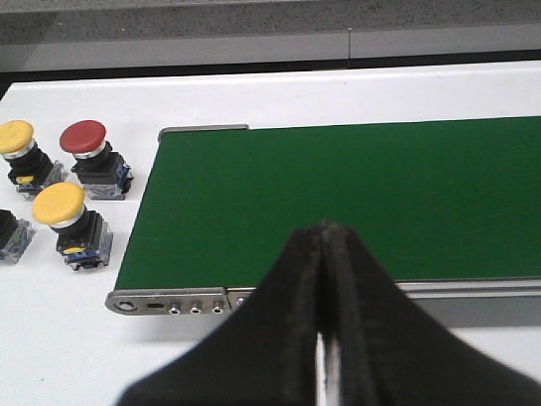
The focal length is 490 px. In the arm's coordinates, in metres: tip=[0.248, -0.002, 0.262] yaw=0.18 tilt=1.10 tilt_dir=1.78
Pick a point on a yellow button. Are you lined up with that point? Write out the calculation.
Yellow button: at (58, 203)
Where the gripper would land if it went straight down: below the picture
Gap right in the picture ≈ -0.196 m
Gap up in the picture ≈ 0.164 m
Picture right, in the arm's axes = (cos(yaw), sin(yaw)) = (cos(0.18), sin(0.18)) = (0.984, 0.179)
Picture up, in the arm's axes = (-sin(yaw), cos(yaw)) = (-0.179, 0.984)
Move = gap right · picture right + gap up · picture up = -0.196 · (0.984, 0.179) + 0.164 · (-0.179, 0.984) = (-0.222, 0.126) m
Target = tip + move = (0.248, -0.002) + (-0.222, 0.126) = (0.026, 0.124) m
Distance to move = √((-0.222)² + 0.126²) = 0.255 m
Lined up (within 0.02 m)? 0.255 ≥ 0.02, so no
